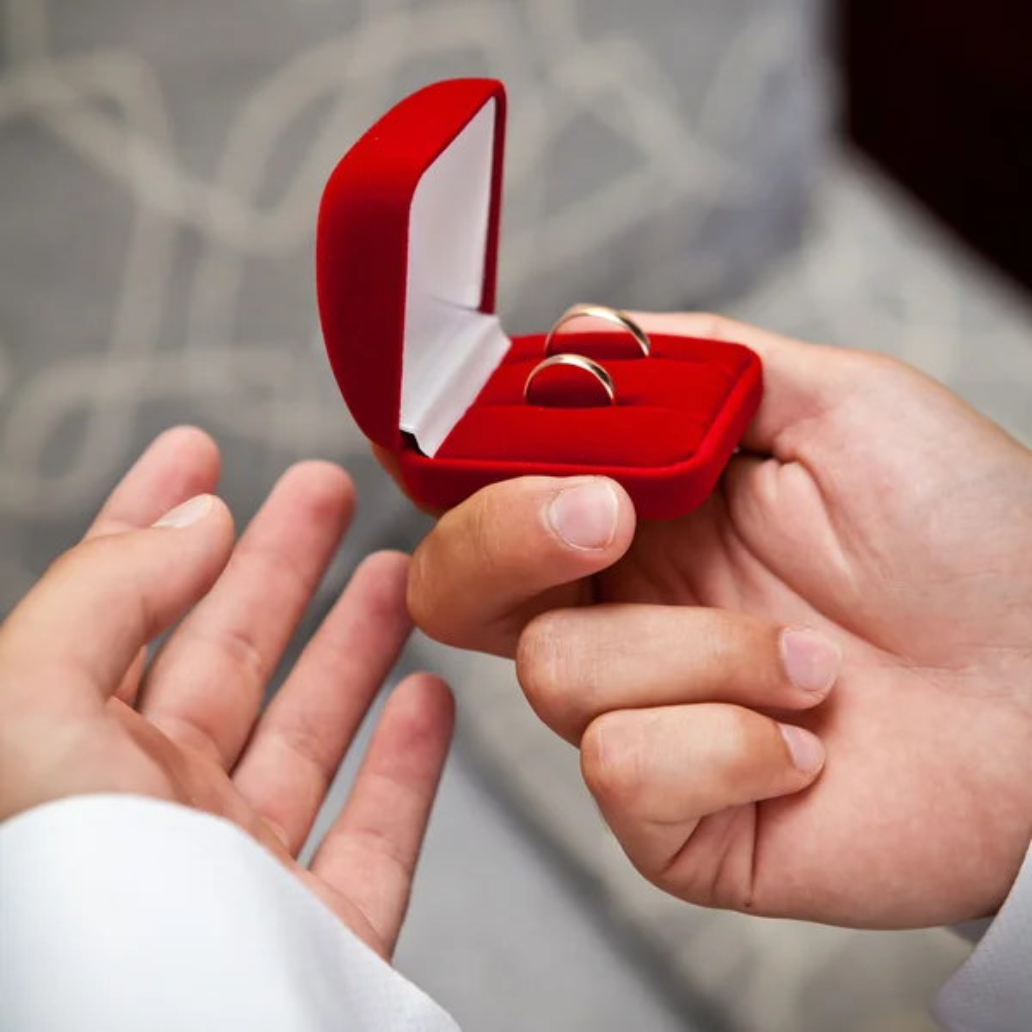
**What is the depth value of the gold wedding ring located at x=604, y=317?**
36.3 cm

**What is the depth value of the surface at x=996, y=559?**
37.3 cm

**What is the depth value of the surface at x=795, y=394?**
38.8 cm

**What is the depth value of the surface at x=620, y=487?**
32.9 cm

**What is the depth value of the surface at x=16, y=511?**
44.6 cm

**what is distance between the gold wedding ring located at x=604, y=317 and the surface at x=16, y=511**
16.8 cm

